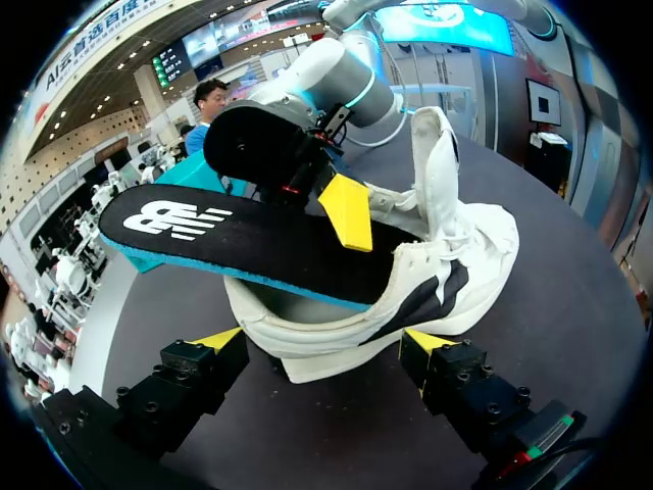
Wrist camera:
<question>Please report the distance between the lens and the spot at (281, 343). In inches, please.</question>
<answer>5.0 inches.</answer>
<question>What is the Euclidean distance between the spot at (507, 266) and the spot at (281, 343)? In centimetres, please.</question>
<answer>19.9 centimetres.</answer>
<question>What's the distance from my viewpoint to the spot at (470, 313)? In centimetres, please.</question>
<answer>15.0 centimetres.</answer>
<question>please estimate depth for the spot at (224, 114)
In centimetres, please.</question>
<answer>12.7 centimetres.</answer>
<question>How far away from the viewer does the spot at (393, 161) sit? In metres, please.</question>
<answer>0.428 metres.</answer>
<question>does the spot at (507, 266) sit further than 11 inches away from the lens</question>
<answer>No.</answer>
